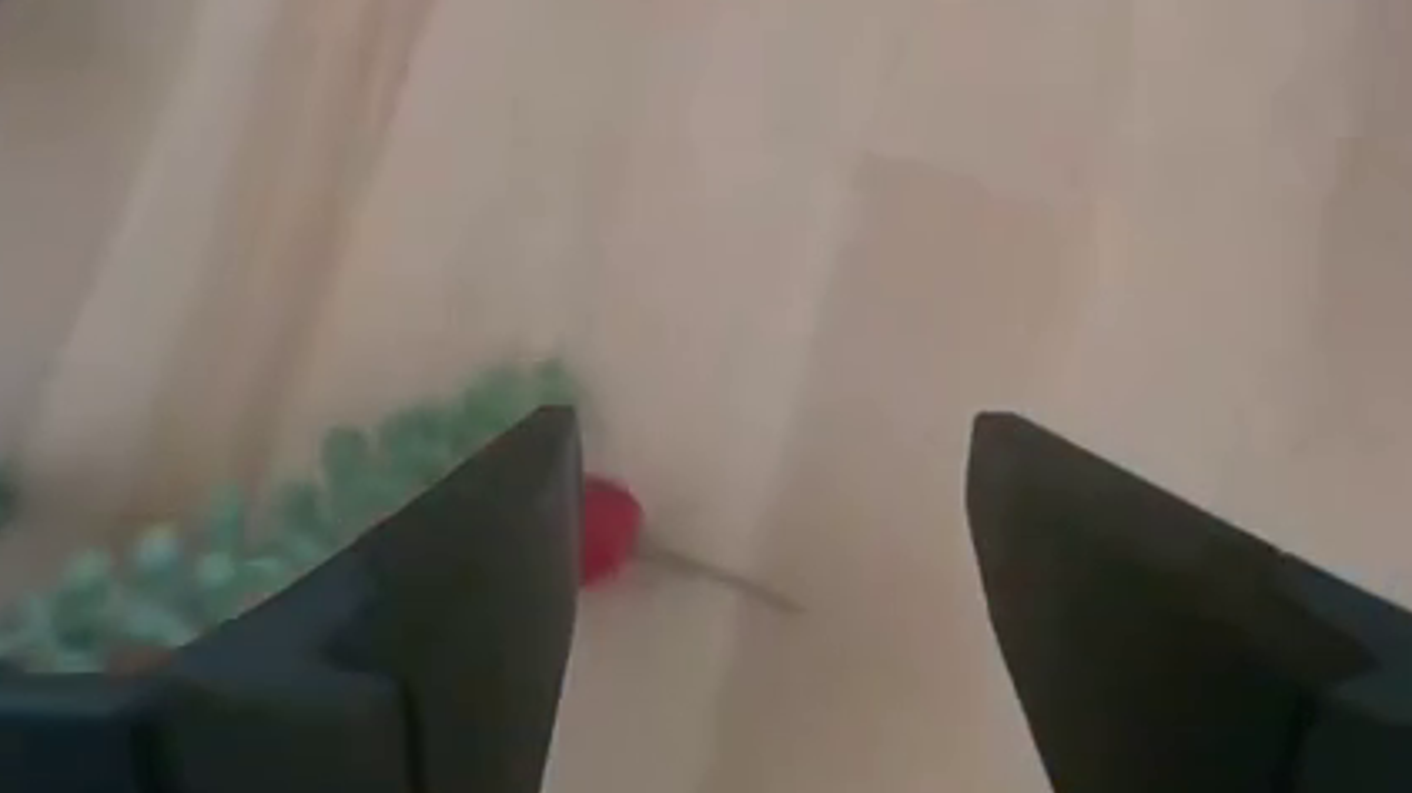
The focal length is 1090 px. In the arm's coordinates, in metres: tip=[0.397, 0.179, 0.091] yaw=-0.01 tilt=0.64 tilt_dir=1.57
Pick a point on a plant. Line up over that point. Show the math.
Plant: pixel (125, 607)
Going straight down, the gripper lands at: (727, 546)
Error right in the image ≈ -0.104 m
Error up in the image ≈ -0.012 m
Image right, in the arm's axes = (cos(yaw), sin(yaw)) = (cos(-0.01), sin(-0.01)) = (1.000, -0.010)
Image up, in the arm's axes = (-sin(yaw), cos(yaw)) = (0.010, 1.000)
Move = error right × image right + error up × image up = -0.104 × (1.000, -0.010) + (-0.012) × (0.010, 1.000) = (-0.104, -0.011) m
Goal = tip + move = (0.397, 0.179) + (-0.104, -0.011) = (0.293, 0.168) m
Length of the move = √((-0.104)² + (-0.011)²) = 0.105 m
Lined up to begin with (within 0.02 m)? 0.105 ≥ 0.02, so no
